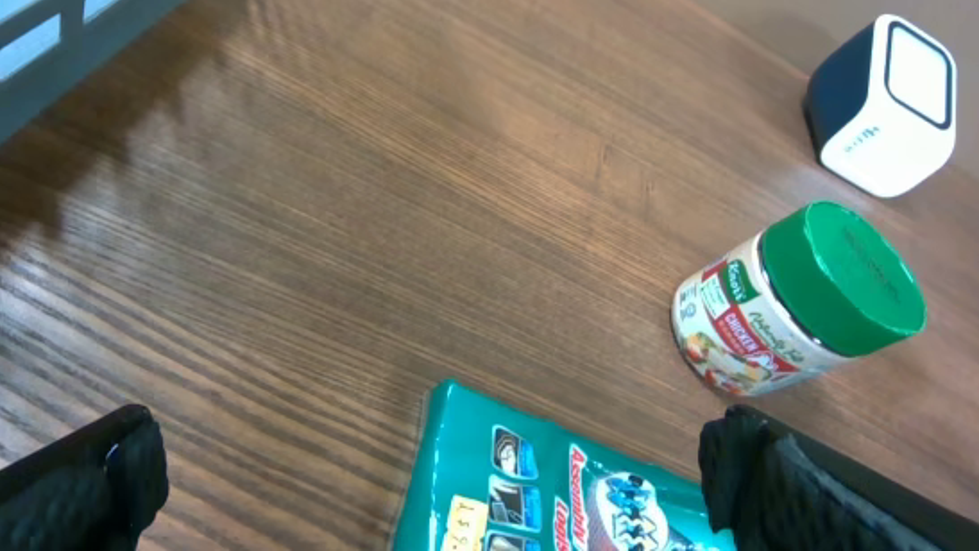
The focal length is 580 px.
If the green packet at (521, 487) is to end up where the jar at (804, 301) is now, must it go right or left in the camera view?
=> Right
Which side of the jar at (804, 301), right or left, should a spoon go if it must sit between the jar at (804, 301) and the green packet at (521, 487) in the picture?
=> Left
